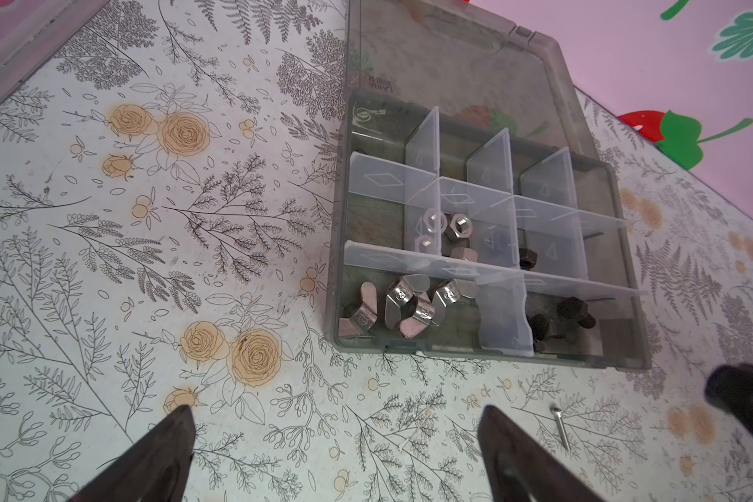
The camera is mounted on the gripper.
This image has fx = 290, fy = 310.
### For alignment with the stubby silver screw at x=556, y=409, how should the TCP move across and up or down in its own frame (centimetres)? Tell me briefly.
It's 20.3 centimetres to the right and 15.8 centimetres down.

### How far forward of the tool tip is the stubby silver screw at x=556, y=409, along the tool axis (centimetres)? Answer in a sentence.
Along the gripper's pointing direction, the stubby silver screw at x=556, y=409 lies ahead of the fingertips by 11.9 centimetres.

